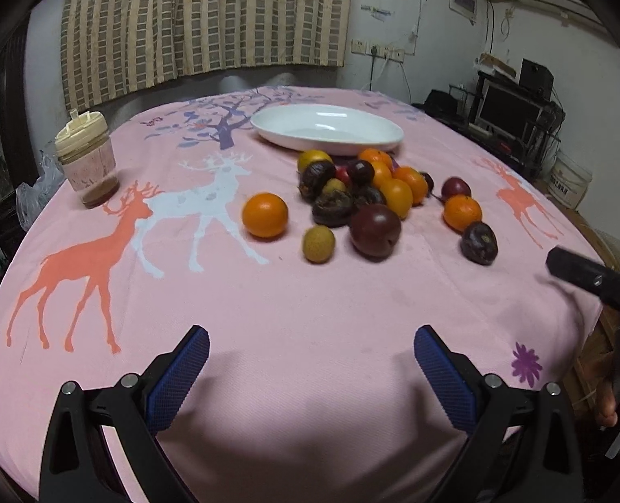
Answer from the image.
Could you estimate how much farther the point at 511,190 is from the camera than the point at 440,225 (mm)? Tell me briefly.
=> About 91 millimetres.
What's the depth to the point at 341,377 (mm)? Tell me briefly.
=> 126 millimetres, roughly.
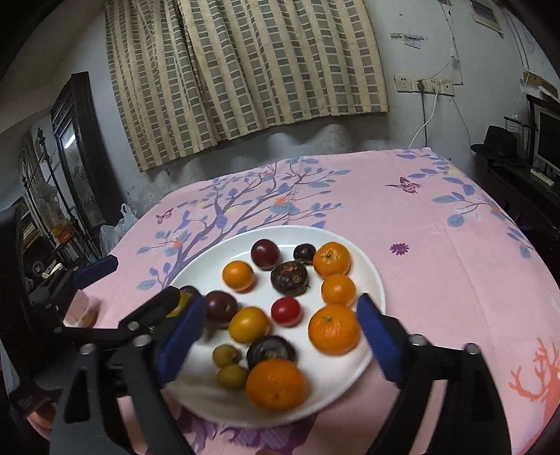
Could you estimate how much farther the point at 350,178 is from the camera than the point at 273,389 (mm)? Tell me briefly.
=> About 339 millimetres.
What's the depth to the point at 364,240 (mm)? Tell me briefly.
=> 289 millimetres, roughly.
